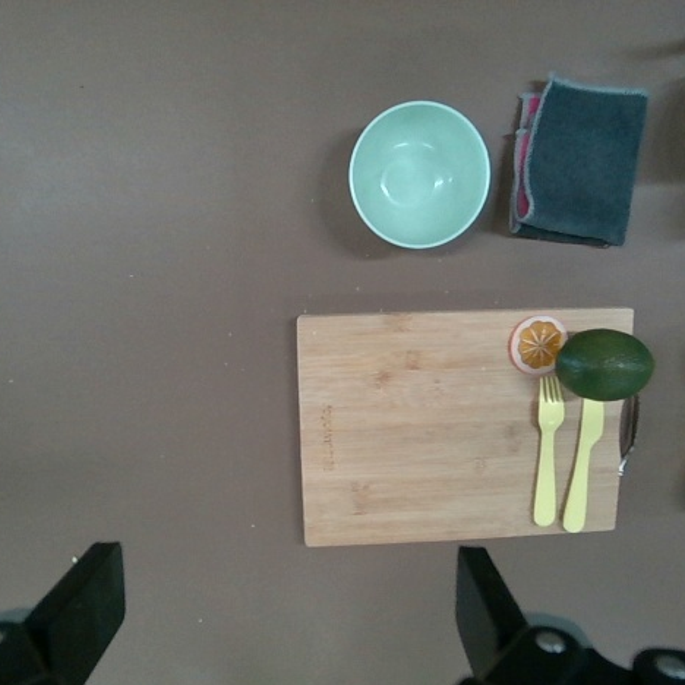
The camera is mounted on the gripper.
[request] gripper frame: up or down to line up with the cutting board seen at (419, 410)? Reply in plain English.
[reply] For pointing at the cutting board seen at (419, 410), the required vertical shift in gripper coordinates is down.
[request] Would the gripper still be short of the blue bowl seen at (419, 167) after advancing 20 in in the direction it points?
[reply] no
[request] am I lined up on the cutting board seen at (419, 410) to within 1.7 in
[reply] no
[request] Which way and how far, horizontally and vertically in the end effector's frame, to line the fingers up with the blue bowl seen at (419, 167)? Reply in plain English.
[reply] In the gripper's frame, pointing the fingers straight at the blue bowl seen at (419, 167) calls for a shift of 3.6 in to the right and 7.3 in up.
